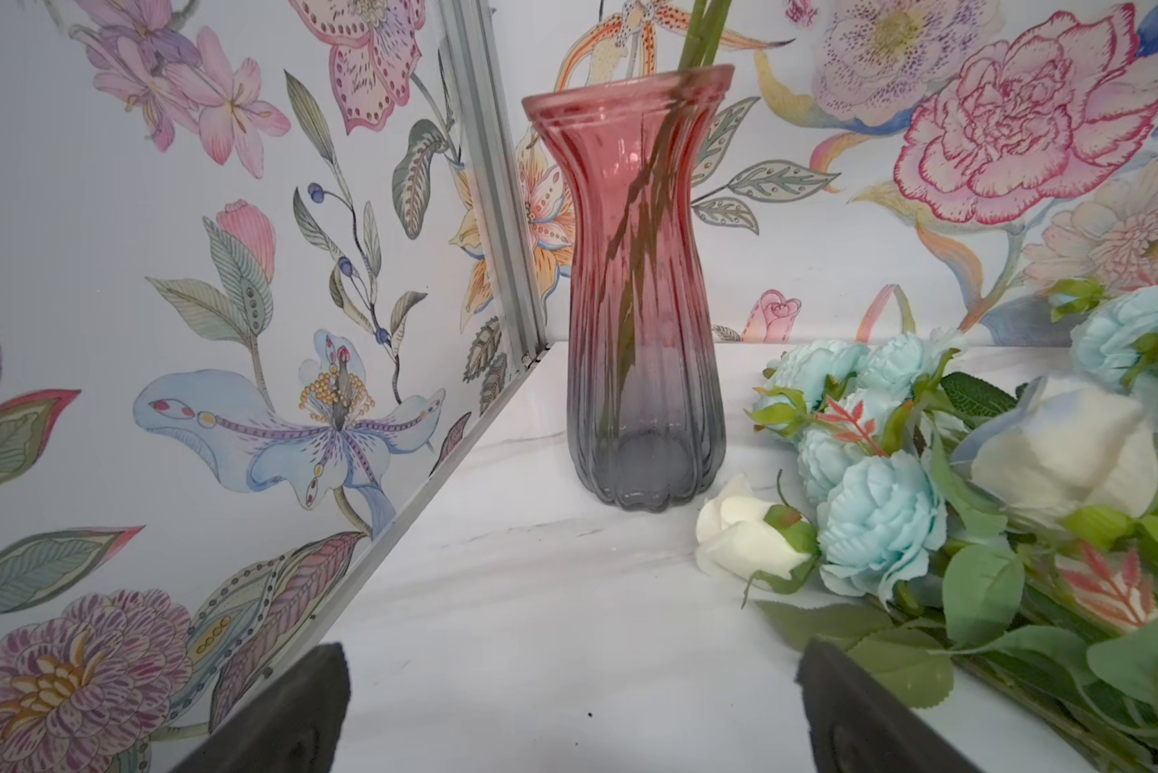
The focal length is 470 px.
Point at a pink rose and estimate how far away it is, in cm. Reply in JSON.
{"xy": [1042, 117], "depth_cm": 34.9}
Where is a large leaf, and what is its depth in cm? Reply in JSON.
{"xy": [42, 563], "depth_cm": 20.8}
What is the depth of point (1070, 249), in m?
0.380
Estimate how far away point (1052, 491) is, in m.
0.168
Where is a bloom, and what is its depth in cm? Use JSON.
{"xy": [69, 694], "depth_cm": 21.8}
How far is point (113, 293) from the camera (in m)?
0.228
